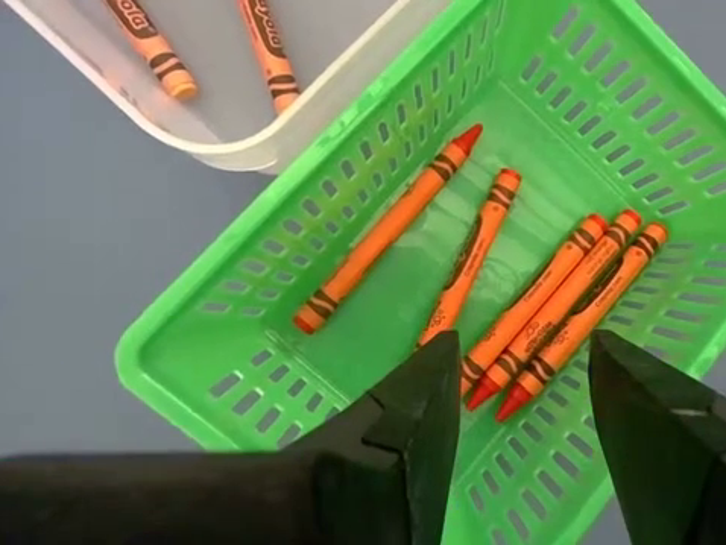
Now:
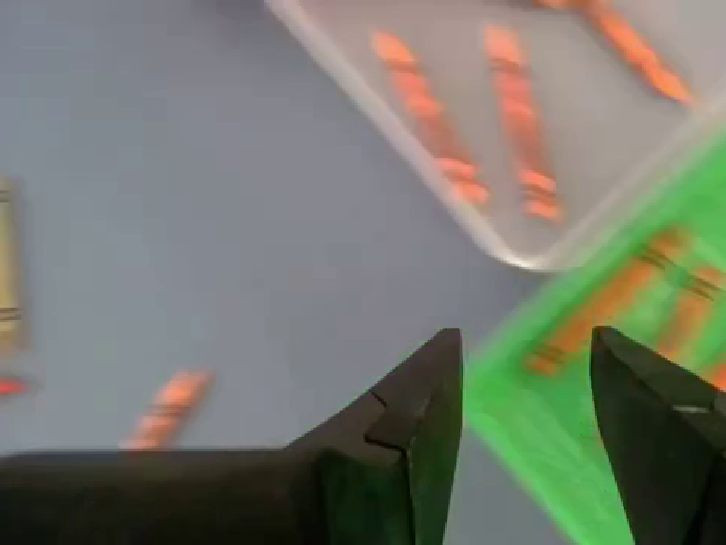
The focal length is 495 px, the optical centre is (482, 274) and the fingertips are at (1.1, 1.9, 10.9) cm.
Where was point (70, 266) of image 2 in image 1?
out of view
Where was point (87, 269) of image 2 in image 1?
out of view
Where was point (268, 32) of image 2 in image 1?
out of view
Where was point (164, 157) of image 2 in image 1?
out of view
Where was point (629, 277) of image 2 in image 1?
[416, 192]
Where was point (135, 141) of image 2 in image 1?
out of view
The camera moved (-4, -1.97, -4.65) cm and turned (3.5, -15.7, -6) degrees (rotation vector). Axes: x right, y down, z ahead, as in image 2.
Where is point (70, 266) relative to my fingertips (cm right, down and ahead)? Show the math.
In image 1: out of view, so can't triangulate
Depth ≈ 24.2 cm
Right of the camera ≈ -20.4 cm
Down from the camera ≈ -0.4 cm
From the fingertips = (right, down, depth) − fingertips = (-20.4, -0.4, 24.2) − (1.1, 1.9, 10.9) = (-21.5, -2.3, 13.3) cm
Between the fingers? no
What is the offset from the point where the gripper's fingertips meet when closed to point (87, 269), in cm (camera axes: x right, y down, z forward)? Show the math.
In image 1: out of view, so can't triangulate
Depth ≈ 24.1 cm
Right of the camera ≈ -19.5 cm
Down from the camera ≈ -0.2 cm
From the fingertips = (right, down, depth) − fingertips = (-19.5, -0.2, 24.1) − (1.1, 1.9, 10.9) = (-20.6, -2.1, 13.2) cm
Between the fingers? no
